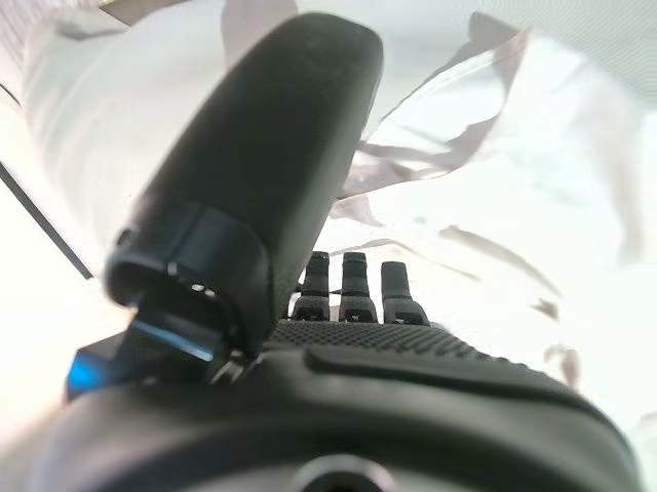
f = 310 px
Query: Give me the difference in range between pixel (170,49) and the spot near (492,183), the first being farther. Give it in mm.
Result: 187
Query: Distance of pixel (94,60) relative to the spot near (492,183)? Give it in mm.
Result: 563
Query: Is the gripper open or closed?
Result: It looks open
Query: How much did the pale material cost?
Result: I can't tell its price from the photo.
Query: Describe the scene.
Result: A black robotic hand, with a large thumb on the left and three fingertips visible past its textured palm, reaches over a very bright, overexposed area. Pale, crumpled material that looks like fabric or plastic sheeting spreads out beyond it. A thin dark line runs along the left side.
